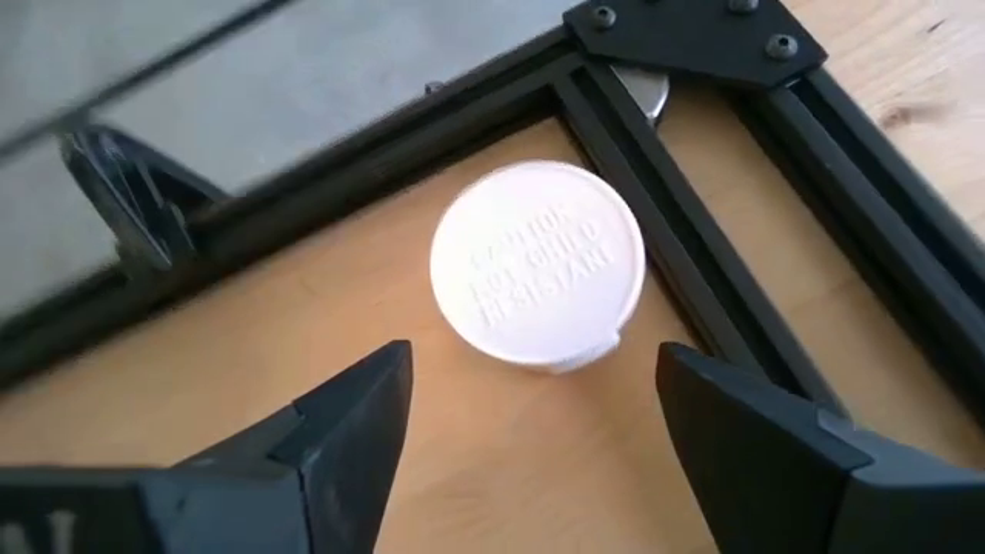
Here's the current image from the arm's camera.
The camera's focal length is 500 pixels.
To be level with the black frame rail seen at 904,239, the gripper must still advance 3.6 centimeters.
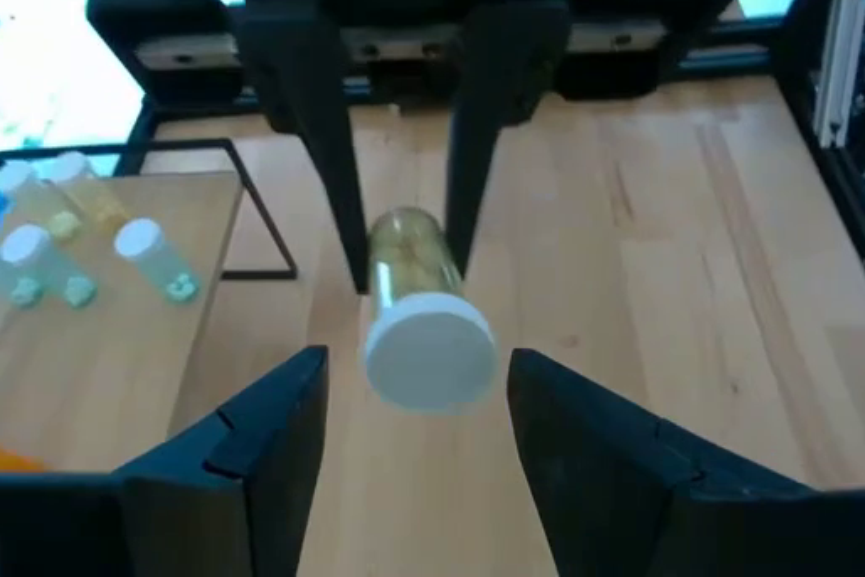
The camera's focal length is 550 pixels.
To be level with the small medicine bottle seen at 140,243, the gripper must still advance 20.5 centimeters.
